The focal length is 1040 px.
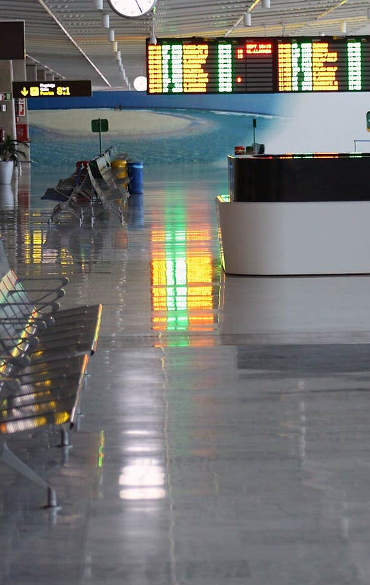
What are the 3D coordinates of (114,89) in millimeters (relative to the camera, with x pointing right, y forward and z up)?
(-4667, 69061, 13483)

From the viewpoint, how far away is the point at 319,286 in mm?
10383

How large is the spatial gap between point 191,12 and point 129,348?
23.8 metres

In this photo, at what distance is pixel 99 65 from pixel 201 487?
47860 millimetres

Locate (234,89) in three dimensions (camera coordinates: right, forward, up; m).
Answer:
(0.92, 19.09, 3.74)

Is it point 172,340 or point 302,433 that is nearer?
point 302,433

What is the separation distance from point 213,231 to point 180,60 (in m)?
4.32

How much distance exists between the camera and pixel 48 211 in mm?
21528

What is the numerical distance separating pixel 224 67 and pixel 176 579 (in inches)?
643

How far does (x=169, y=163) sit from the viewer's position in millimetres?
52046

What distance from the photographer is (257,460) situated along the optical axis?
16.1 feet

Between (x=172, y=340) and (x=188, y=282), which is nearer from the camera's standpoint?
(x=172, y=340)

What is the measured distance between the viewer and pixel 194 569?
3.70 metres

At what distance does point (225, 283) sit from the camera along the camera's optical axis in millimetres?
10807

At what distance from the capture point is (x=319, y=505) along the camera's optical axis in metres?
4.30

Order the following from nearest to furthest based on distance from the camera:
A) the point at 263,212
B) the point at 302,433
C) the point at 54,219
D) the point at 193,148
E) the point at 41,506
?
the point at 41,506 → the point at 302,433 → the point at 263,212 → the point at 54,219 → the point at 193,148

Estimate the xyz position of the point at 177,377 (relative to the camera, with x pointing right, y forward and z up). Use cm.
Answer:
(-5, 667, -54)

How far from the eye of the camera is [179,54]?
62.2 ft

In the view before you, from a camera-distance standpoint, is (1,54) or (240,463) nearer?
(240,463)

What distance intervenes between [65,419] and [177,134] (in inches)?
1903

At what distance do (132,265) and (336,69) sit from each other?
8.64m

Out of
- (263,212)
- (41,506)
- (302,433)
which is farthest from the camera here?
(263,212)

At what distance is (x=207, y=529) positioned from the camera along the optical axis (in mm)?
4073
